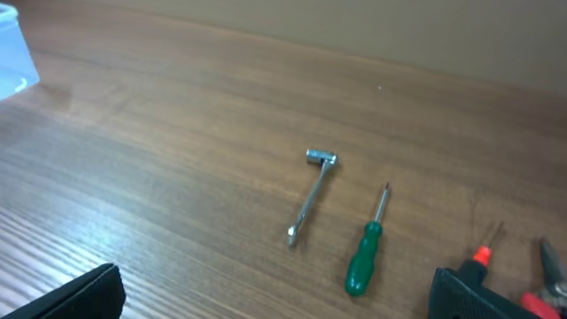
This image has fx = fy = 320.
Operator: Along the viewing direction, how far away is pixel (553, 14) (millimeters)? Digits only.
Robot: 461
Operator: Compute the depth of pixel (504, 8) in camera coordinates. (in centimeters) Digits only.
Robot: 48
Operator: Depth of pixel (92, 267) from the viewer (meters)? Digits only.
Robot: 0.25
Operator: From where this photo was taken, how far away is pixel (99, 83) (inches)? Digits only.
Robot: 18
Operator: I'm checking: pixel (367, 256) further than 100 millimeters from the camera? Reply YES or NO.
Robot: YES.
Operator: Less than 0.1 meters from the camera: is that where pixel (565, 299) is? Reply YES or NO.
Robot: NO.
